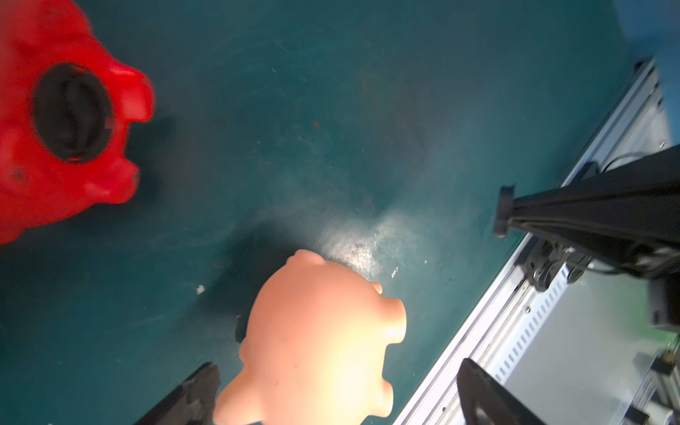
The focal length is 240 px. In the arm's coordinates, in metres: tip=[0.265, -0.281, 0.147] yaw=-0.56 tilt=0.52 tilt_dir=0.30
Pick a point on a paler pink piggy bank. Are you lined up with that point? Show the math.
Paler pink piggy bank: at (324, 323)
Going straight down, the gripper lands at: (309, 305)
Gap right in the image: about 0.007 m
Gap up in the image: about -0.009 m
Image right, in the arm's axes = (cos(yaw), sin(yaw)) = (cos(-0.56), sin(-0.56)) = (0.847, -0.531)
Image up, in the arm's axes = (-sin(yaw), cos(yaw)) = (0.531, 0.847)
Move = gap right * image right + gap up * image up = 0.007 * (0.847, -0.531) + (-0.009) * (0.531, 0.847) = (0.001, -0.011) m
Target = tip + move = (0.265, -0.281) + (0.001, -0.011) = (0.266, -0.292) m
Length of the move = sqrt(0.001^2 + (-0.011)^2) = 0.011 m
Lined up (within 0.02 m)? 0.011 < 0.02, so yes
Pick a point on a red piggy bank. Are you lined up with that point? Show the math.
Red piggy bank: at (74, 98)
Going straight down, the gripper lands at: (309, 305)
Gap right in the image: about -0.107 m
Gap up in the image: about 0.103 m
Image right, in the arm's axes = (cos(yaw), sin(yaw)) = (cos(-0.56), sin(-0.56)) = (0.847, -0.531)
Image up, in the arm's axes = (-sin(yaw), cos(yaw)) = (0.531, 0.847)
Move = gap right * image right + gap up * image up = -0.107 * (0.847, -0.531) + 0.103 * (0.531, 0.847) = (-0.036, 0.144) m
Target = tip + move = (0.265, -0.281) + (-0.036, 0.144) = (0.229, -0.137) m
Length of the move = sqrt((-0.036)^2 + 0.144^2) = 0.148 m
Lined up (within 0.02 m)? 0.148 >= 0.02, so no
